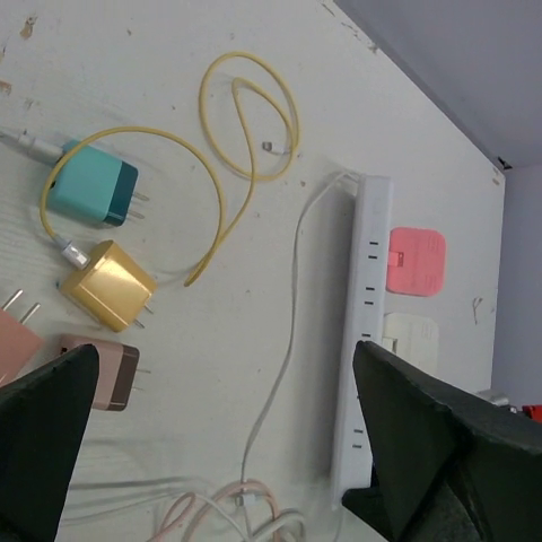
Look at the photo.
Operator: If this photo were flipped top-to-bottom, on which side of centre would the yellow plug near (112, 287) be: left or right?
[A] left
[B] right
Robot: A
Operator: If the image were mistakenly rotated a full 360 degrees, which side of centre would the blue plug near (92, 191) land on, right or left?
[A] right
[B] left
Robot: B
